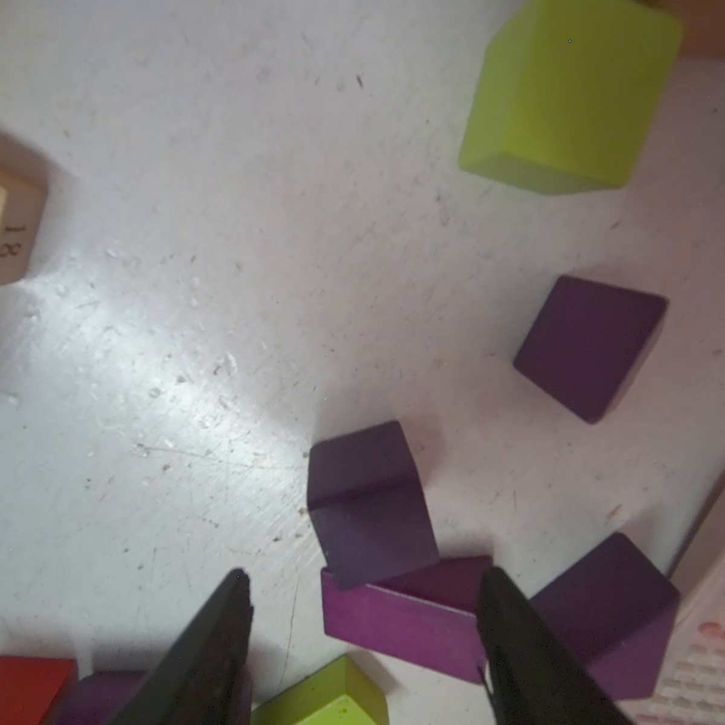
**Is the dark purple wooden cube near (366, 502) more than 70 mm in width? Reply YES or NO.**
NO

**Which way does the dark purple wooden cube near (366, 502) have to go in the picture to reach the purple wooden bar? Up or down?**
down

